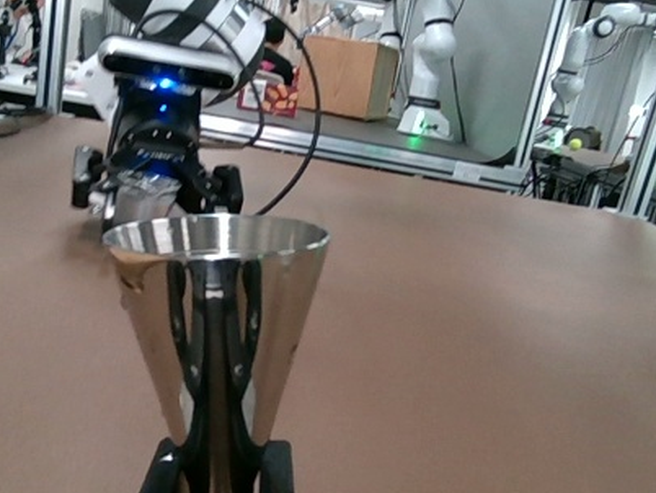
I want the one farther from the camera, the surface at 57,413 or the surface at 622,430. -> The surface at 622,430.
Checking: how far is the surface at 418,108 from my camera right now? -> 99.0 in.
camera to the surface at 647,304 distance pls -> 26.4 in.
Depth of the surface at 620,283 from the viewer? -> 29.1 in.
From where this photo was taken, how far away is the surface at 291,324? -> 4.7 in.
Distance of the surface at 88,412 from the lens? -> 10.9 in.
